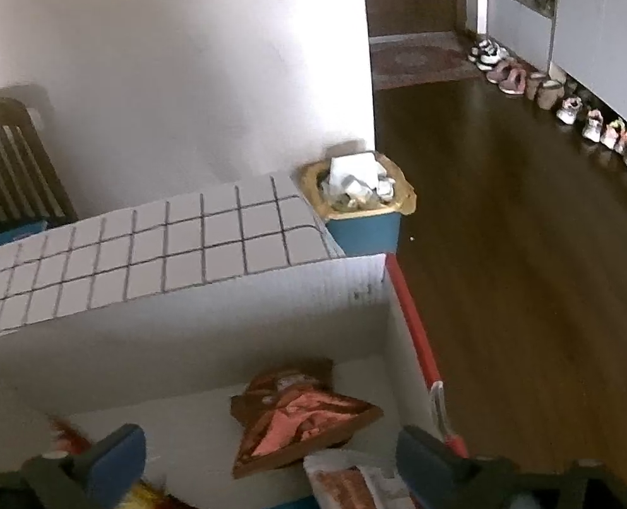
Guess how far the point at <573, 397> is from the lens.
That's 1052 mm.
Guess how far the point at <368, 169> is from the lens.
That's 1187 mm.
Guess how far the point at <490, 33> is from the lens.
That's 2468 mm.
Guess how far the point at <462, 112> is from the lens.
That's 2030 mm.
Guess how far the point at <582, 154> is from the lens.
That's 1768 mm.
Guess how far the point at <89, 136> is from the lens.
That's 1066 mm.
